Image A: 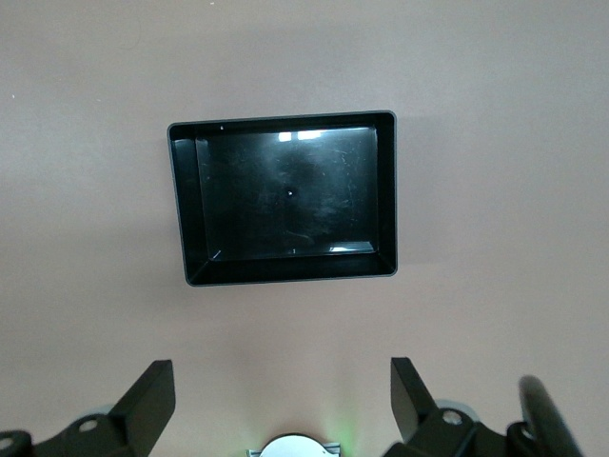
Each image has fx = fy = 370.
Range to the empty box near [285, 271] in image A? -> The depth is 59.2 cm.
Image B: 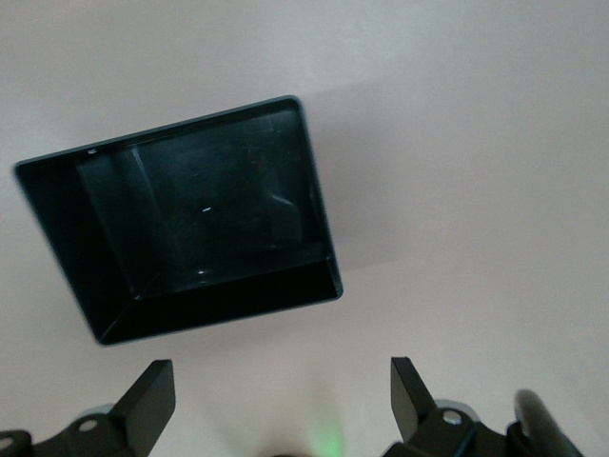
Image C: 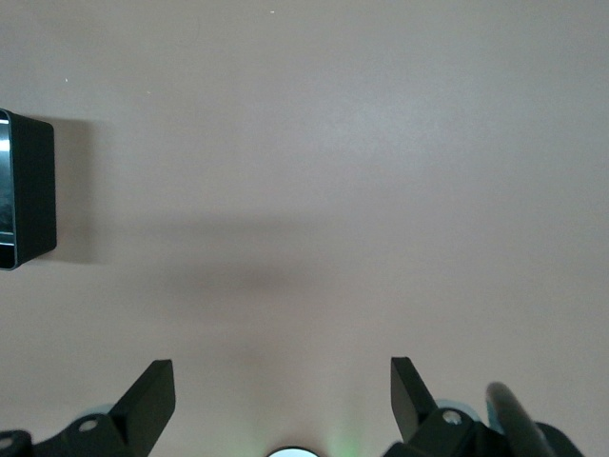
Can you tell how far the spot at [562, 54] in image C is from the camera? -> It's 57.8 cm away.
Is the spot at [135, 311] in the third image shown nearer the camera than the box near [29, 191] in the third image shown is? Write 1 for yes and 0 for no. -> 0
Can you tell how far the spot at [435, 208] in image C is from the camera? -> It's roughly 62.7 cm from the lens.
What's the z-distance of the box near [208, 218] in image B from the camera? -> About 50.8 cm from the camera.
